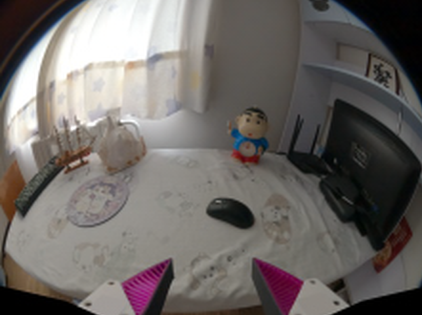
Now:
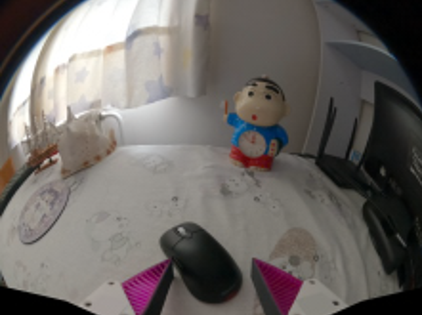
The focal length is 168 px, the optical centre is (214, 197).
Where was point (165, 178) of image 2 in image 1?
[198, 171]
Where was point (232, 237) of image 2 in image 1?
[245, 198]
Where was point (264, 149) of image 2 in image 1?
[254, 152]
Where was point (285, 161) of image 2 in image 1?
[267, 158]
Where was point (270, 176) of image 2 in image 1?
[258, 167]
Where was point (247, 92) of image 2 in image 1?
[245, 118]
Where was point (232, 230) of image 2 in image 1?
[244, 195]
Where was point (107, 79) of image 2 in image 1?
[129, 92]
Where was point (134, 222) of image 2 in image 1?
[191, 195]
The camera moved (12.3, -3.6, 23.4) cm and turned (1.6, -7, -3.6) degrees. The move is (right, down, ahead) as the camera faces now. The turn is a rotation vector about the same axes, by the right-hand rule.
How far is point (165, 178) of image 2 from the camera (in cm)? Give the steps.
In image 1: (198, 171)
Lens distortion: small
With the camera's turn undone = (198, 171) rotated by (-1.6, 7, 3.6) degrees = (220, 176)
Parallax in x = 220 − 165 = 55 px
Pixels from centre = 220 − 214 = 6 px
Depth = (focal length × move right − pixels from centre × move ahead) / parallax = (168 × 12.3 − 6 × 23.4) / 55 = (2066.4 − 140.4) / 55 = 1926 / 55 = 35.0 cm
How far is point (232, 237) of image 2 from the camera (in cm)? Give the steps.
In image 1: (245, 198)
Lens distortion: small
With the camera's turn undone = (245, 198) rotated by (-1.6, 7, 3.6) degrees = (267, 205)
Parallax in x = 267 − 232 = 35 px
Pixels from centre = 267 − 214 = 53 px
Depth = (focal length × move right − pixels from centre × move ahead) / parallax = (168 × 12.3 − 53 × 23.4) / 35 = (2066.4 − 1240.2) / 35 = 826.2 / 35 = 23.6 cm
